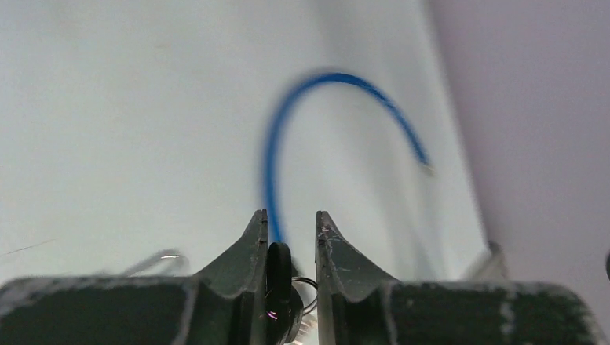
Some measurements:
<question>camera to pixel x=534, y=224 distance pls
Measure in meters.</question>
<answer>The camera is 0.709 meters from pixel x=534, y=224.</answer>
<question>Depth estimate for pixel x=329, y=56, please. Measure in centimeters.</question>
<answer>It's 47.4 centimeters away.</answer>
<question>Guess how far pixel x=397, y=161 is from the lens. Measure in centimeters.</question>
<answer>I'd estimate 54.9 centimeters.</answer>
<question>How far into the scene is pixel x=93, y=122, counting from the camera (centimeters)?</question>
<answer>26.9 centimeters or so.</answer>
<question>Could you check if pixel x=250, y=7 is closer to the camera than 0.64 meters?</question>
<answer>Yes</answer>
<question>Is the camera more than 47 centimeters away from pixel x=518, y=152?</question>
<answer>Yes</answer>
